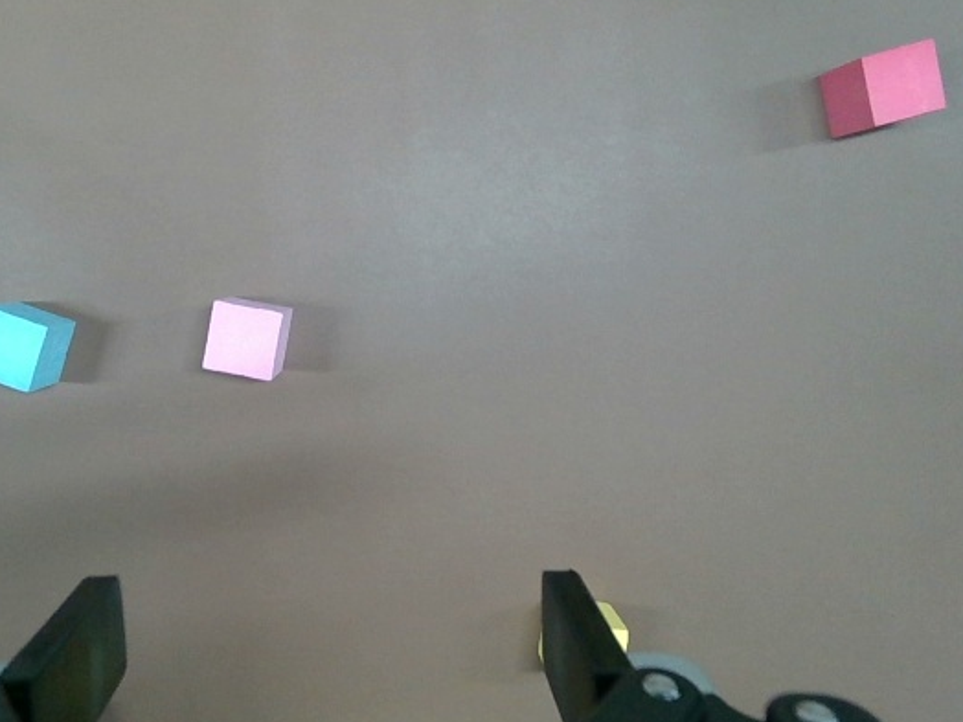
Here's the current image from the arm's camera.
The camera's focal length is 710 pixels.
Estimate the distance from the camera to the light blue foam cube at (19,349).
A: 22 cm B: 61 cm C: 37 cm D: 13 cm
=> B: 61 cm
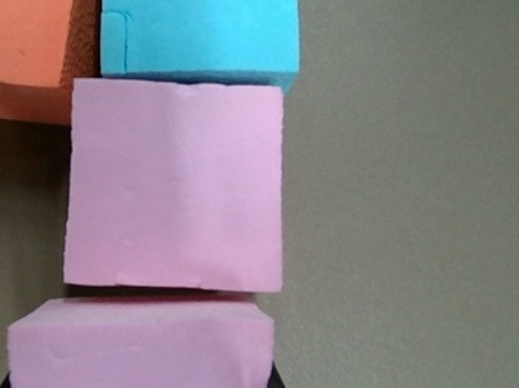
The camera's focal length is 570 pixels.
Estimate the distance from the camera to the pink block at (175,172).
A: 69 cm B: 142 cm C: 34 cm D: 16 cm
=> D: 16 cm
